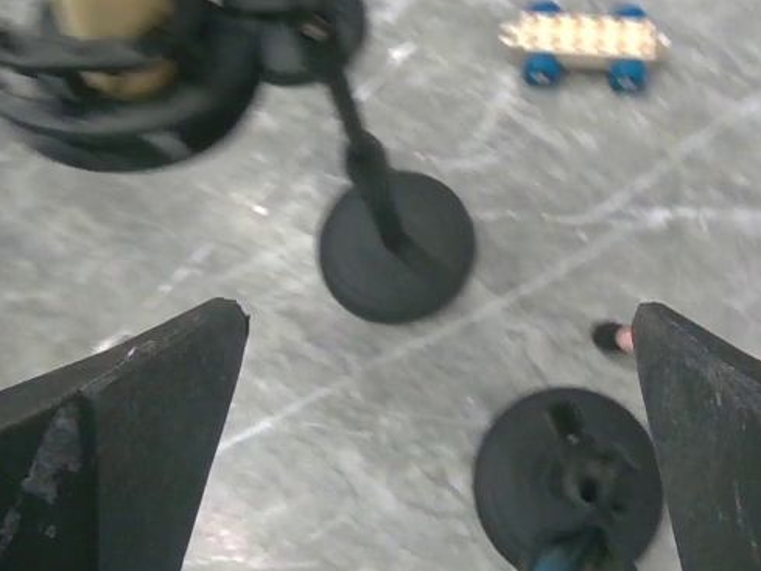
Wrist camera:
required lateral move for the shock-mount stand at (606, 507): Right
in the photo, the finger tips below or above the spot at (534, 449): Above
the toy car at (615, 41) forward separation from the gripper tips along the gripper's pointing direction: 13 inches
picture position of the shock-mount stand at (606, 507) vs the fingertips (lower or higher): Lower
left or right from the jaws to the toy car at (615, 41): Right
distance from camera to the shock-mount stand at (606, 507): 9 inches
